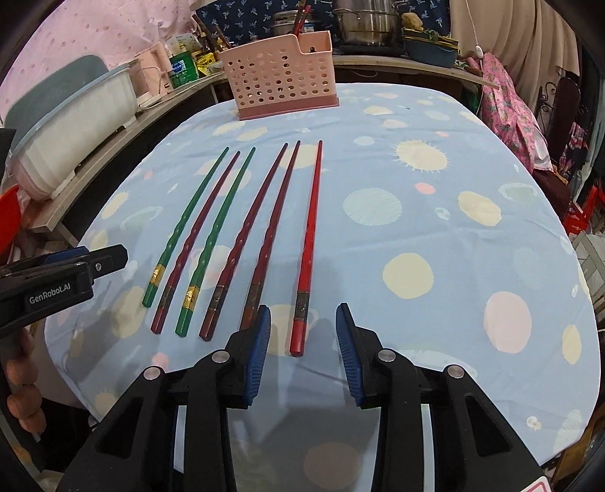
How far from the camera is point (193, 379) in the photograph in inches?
2.51

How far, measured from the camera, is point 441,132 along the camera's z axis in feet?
0.831

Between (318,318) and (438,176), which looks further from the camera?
(438,176)

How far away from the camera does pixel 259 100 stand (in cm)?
34.4

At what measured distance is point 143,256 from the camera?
0.200 metres

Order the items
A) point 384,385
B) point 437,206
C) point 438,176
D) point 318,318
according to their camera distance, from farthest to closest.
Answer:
point 438,176 > point 437,206 > point 318,318 > point 384,385

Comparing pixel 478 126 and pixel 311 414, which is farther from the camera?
pixel 478 126

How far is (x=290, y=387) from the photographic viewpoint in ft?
0.379

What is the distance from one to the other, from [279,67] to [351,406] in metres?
0.429

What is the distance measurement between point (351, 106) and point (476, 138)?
0.214 metres

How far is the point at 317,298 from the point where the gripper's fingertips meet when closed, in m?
0.021

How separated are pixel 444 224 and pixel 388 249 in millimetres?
56

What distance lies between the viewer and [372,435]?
92mm

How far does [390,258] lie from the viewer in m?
0.155

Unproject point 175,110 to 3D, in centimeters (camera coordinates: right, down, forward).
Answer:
(-46.4, -51.8, 63.3)

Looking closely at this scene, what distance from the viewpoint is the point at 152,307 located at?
0.529 ft

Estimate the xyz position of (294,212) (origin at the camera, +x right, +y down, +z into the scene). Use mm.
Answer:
(-8, -35, 196)

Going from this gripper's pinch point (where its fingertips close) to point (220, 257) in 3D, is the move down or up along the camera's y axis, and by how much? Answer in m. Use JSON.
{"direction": "up", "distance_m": 0.034}

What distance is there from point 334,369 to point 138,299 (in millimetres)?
174

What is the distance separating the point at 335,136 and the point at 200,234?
0.654 feet

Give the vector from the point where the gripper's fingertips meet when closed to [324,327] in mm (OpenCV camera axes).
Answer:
(11, 7, 5)

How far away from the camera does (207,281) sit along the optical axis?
169 millimetres

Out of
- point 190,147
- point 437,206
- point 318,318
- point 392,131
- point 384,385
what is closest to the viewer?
point 384,385

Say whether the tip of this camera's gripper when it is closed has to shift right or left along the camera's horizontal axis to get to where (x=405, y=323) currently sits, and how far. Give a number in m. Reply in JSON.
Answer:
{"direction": "right", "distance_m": 0.059}

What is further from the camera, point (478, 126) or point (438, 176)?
point (478, 126)

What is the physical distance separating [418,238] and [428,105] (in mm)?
341

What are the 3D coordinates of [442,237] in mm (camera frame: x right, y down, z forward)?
(105, -13, 157)
